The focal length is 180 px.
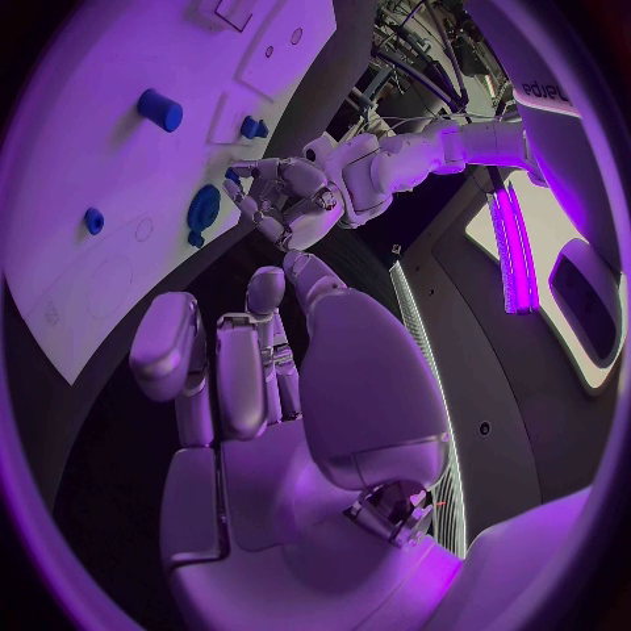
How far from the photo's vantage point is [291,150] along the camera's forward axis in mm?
407

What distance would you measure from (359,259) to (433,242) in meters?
1.401

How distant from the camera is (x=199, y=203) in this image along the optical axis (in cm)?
19.4

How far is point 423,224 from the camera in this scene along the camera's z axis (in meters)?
2.605

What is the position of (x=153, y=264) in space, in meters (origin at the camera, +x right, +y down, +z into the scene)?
(-0.207, -0.053, 0.174)

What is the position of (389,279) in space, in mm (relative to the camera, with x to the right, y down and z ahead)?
(1327, -482, 2788)

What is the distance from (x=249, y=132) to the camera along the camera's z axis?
0.178 m

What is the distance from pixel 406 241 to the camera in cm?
284.1

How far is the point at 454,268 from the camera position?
1851 mm

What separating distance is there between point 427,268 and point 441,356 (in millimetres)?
1198

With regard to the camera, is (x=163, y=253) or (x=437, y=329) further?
(x=437, y=329)

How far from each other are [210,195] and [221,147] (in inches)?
2.20

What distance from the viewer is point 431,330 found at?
1.834 metres

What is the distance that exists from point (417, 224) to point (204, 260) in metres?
3.342

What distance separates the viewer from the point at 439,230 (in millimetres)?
2314

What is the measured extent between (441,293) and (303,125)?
7.574 ft

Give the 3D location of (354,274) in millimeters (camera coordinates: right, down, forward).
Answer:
(471, -357, 1872)

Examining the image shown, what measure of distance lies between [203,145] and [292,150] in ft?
1.155

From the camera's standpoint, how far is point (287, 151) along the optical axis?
1.274ft

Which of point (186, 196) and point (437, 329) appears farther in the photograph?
point (437, 329)
